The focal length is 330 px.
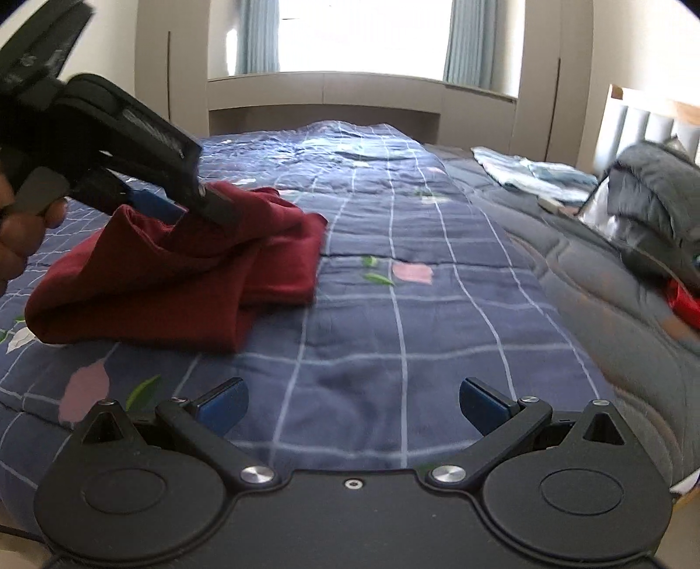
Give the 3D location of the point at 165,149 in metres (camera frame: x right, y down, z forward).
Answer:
(-0.090, -0.072, 0.124)

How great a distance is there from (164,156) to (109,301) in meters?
0.143

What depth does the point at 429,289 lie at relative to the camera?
0.281 m

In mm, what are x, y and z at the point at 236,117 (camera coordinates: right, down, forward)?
(-763, -1189, 1779)

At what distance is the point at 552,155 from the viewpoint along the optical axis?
1692 mm

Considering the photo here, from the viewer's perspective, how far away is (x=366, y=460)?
0.150 meters

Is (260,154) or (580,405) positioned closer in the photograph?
(580,405)

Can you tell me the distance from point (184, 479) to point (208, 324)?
0.545ft

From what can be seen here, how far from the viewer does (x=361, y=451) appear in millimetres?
154

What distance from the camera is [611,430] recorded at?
6.3cm

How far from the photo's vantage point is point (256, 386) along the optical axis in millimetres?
183

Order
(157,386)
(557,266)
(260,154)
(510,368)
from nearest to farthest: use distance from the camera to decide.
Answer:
(157,386)
(510,368)
(557,266)
(260,154)

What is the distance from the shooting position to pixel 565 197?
0.771 metres

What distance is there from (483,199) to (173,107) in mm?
1908

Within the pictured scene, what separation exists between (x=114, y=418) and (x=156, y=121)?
0.132 meters

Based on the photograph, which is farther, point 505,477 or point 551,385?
point 551,385

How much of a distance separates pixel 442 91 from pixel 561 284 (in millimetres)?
1669

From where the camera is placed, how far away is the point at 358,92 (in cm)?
156.6

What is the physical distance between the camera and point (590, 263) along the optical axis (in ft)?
1.458

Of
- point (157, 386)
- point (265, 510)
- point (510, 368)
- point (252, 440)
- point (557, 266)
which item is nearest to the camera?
point (265, 510)

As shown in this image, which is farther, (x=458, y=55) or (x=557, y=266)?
(x=458, y=55)

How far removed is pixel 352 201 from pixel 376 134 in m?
0.811

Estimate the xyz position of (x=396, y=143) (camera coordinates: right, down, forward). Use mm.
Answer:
(134, -497, 947)
